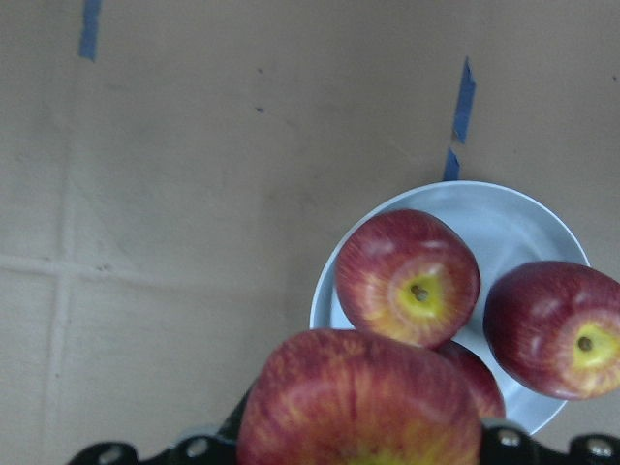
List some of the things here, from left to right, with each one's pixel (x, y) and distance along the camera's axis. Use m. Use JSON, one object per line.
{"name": "blue tape strip", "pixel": [85, 36], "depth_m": 0.266}
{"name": "blue tape strip", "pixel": [452, 164], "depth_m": 0.284}
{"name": "blue tape strip", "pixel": [464, 107], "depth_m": 0.280}
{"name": "white plate", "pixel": [505, 229], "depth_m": 0.288}

